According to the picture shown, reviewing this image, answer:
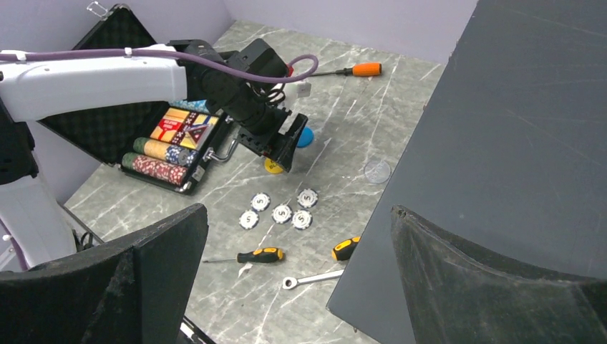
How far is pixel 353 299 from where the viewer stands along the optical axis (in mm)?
202

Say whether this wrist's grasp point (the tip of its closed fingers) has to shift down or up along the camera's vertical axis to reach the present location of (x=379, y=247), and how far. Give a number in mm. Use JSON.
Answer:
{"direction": "down", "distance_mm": 34}

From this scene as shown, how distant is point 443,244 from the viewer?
9.2cm

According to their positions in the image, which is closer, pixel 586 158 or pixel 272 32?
pixel 586 158

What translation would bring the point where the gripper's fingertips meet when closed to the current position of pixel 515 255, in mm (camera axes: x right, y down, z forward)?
(135, 34, 43)

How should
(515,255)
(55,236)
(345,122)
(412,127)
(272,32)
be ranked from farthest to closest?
(272,32), (345,122), (412,127), (55,236), (515,255)

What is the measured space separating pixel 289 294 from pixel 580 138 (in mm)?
440

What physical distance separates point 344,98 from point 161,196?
0.46 meters

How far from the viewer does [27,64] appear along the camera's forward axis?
32.2cm

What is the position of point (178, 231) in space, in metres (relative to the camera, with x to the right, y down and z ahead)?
(-0.049, 0.023, 0.116)

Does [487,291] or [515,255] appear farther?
[515,255]

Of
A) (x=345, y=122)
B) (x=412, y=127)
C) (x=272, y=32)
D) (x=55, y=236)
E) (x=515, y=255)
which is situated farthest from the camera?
(x=272, y=32)

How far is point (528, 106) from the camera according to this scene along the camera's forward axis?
239 millimetres

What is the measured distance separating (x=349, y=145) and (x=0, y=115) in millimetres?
511

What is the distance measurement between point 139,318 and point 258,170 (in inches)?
22.51

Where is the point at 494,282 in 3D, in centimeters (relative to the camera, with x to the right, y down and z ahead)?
(3.9, 2.3, 6.4)

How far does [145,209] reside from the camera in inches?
26.66

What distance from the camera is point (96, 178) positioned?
76.3 cm

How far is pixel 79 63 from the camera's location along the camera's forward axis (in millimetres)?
341

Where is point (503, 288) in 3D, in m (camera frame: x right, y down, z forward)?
(0.038, 0.023, 0.061)

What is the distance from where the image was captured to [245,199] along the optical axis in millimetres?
631

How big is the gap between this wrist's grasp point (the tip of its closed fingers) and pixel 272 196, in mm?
477

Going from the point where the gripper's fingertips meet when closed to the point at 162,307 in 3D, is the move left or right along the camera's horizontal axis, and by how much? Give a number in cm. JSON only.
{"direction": "left", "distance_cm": 4.4}

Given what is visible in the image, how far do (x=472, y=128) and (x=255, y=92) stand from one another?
33.5 cm

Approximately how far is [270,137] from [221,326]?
1.081 ft

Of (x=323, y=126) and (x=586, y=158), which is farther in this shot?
(x=323, y=126)

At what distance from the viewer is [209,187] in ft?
2.19
